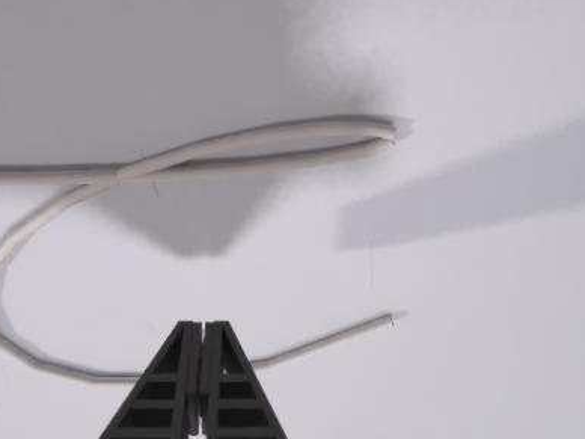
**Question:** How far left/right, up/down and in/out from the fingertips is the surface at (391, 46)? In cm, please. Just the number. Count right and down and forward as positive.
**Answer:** [3.9, -5.8, 2.6]

